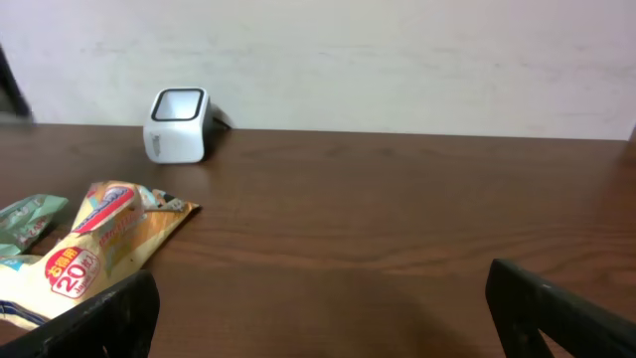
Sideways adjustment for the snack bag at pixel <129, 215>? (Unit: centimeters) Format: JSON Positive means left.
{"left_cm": 18.0}
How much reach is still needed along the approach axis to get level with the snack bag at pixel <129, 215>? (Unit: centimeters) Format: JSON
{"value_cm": 19.2}
